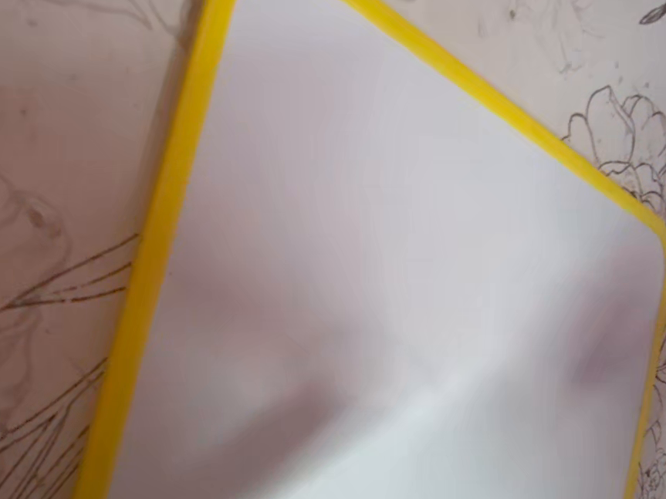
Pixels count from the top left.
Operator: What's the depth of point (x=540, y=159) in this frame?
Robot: 17.6 cm
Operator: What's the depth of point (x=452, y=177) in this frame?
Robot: 15.0 cm
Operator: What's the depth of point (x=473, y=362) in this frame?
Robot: 15.7 cm
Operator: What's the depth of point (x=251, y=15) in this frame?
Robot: 11.2 cm
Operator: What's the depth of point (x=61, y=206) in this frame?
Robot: 8.9 cm
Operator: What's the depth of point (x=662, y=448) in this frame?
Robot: 23.7 cm
